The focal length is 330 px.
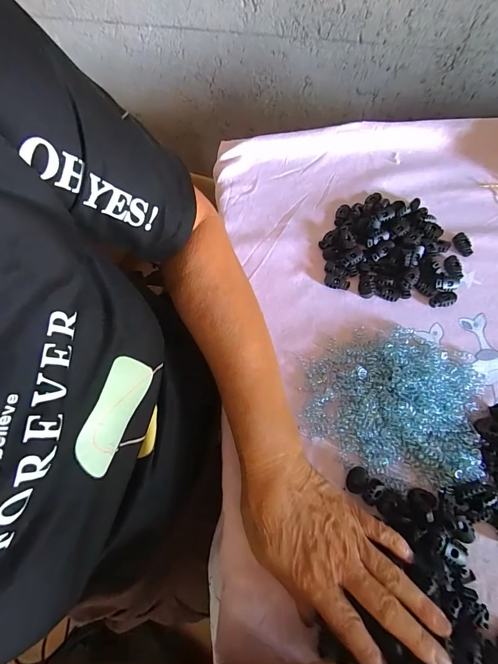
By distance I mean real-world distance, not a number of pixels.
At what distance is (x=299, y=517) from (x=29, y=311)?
9.01 inches

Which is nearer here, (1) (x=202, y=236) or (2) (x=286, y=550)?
(2) (x=286, y=550)

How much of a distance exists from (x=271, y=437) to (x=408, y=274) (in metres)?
0.237

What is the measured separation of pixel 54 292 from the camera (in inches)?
7.20

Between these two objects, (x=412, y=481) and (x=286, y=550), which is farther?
(x=412, y=481)

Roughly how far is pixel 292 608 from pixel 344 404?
6.74 inches

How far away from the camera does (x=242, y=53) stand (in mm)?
672

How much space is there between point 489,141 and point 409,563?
1.726 ft

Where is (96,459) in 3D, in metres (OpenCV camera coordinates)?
(-0.098, 0.082, 0.214)

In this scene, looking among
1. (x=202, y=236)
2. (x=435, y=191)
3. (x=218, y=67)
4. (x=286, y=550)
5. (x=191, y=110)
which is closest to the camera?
(x=286, y=550)

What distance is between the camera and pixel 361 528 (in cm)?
26.6

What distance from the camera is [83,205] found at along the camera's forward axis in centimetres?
20.0

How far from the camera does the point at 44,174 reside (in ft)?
0.564

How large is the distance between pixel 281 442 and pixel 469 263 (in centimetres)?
31.2

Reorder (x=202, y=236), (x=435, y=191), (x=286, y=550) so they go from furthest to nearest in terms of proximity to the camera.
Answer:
(x=435, y=191) > (x=202, y=236) > (x=286, y=550)

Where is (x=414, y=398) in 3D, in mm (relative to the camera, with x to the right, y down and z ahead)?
(156, 62, 314)

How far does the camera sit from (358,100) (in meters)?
0.737

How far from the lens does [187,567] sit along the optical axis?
1.199 feet

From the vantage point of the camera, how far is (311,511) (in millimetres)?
256

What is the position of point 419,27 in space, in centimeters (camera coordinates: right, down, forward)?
(31.0, -55.2, 60.5)

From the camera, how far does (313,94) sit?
733 mm

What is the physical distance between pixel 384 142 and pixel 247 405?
0.408 metres

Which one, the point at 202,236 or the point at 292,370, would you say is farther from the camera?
the point at 292,370
